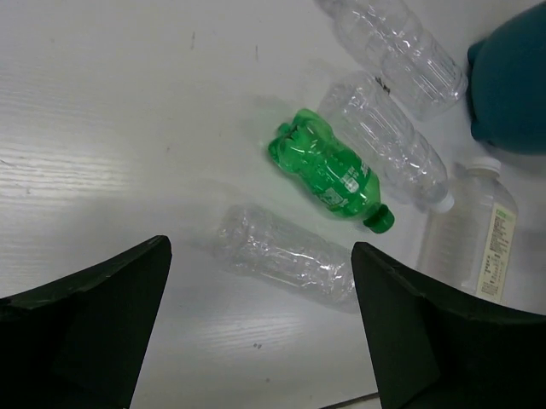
| the green bottle at x=305, y=149_width | 2.2 in |
| lens-to-white label at x=491, y=279 distance | 15.6 in |
| Distance (the green bottle at x=305, y=149, the white label at x=491, y=279) | 11.2 in |
